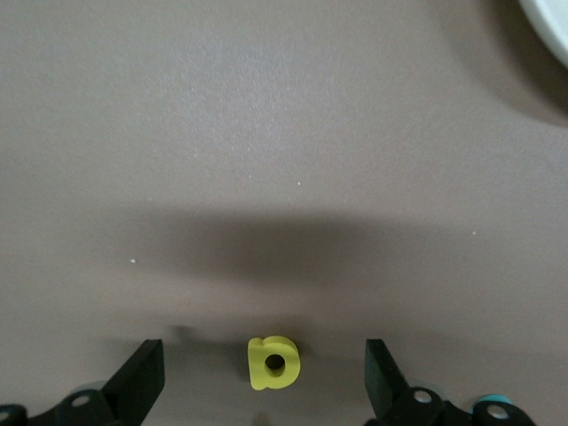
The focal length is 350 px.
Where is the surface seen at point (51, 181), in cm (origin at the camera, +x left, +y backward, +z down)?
(10.8, -15.7, -1.6)

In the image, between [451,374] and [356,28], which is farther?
[451,374]

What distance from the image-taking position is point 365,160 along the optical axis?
0.531 ft

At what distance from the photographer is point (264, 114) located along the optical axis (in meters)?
0.16

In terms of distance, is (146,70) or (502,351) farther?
(502,351)

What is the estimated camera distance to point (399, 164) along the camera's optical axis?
0.16 metres

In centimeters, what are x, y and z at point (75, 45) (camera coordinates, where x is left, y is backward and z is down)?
(9.3, -15.0, -7.5)

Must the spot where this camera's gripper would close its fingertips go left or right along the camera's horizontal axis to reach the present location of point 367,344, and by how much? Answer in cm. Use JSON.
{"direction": "right", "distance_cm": 4.4}

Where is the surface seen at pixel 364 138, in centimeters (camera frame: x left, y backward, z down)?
(-3.6, -16.0, -3.7)

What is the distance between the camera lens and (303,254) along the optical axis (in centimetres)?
16.7

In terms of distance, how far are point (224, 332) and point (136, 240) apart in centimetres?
6.2

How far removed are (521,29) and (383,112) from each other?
71 mm

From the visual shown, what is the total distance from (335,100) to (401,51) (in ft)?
0.12

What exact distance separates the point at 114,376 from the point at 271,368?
79 mm

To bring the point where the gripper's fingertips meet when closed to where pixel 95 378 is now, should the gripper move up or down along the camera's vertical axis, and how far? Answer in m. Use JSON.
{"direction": "down", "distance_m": 0.019}

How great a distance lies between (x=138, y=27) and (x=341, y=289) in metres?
0.15

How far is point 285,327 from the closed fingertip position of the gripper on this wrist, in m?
0.01

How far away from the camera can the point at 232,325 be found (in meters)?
0.17

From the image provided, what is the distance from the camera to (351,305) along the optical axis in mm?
171

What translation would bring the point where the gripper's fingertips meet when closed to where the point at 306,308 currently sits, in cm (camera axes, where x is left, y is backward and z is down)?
(-2.0, -0.6, -1.7)

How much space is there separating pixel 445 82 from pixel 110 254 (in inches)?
6.96

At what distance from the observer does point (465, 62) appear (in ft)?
0.52

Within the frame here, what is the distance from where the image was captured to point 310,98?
157 millimetres

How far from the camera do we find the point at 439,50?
156 mm
